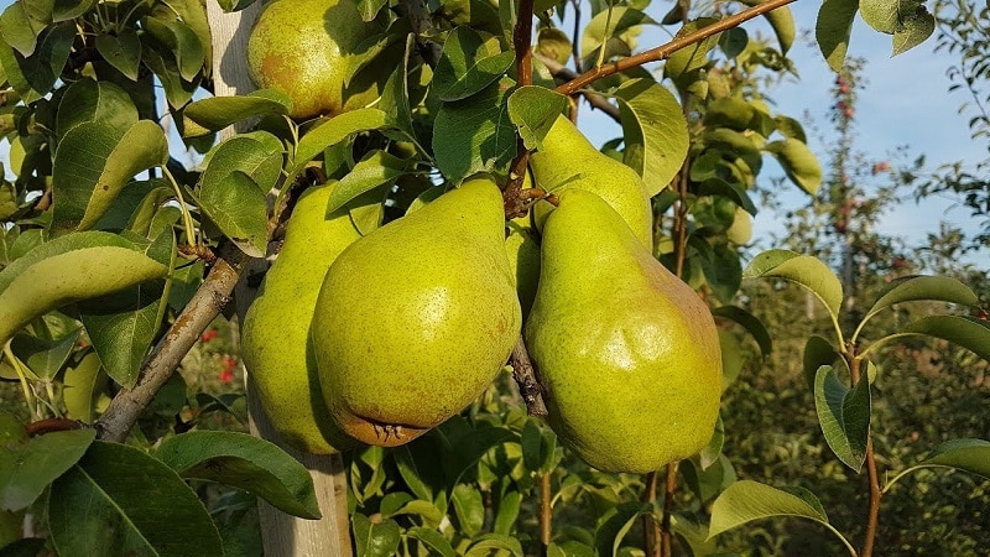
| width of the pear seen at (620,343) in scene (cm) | 7 |
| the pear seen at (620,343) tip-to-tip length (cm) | 11 |
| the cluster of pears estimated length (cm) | 18 |
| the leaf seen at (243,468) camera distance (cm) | 47 |
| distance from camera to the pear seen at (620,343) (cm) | 51 |
